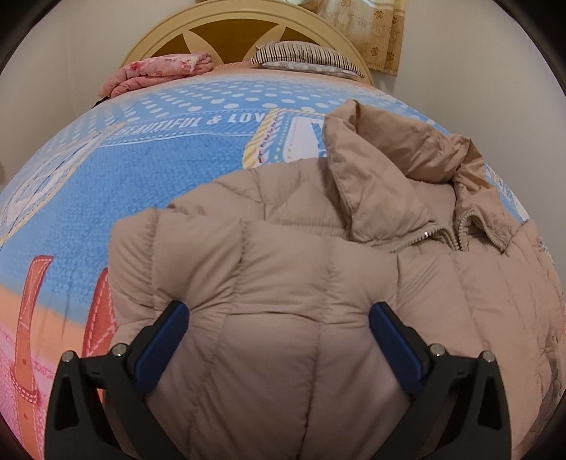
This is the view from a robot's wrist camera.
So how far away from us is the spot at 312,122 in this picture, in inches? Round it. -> 12
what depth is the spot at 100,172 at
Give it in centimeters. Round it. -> 20
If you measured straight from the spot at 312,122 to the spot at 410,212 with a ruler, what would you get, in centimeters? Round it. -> 26
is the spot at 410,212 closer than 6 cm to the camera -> No.
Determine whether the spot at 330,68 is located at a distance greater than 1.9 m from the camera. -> No.
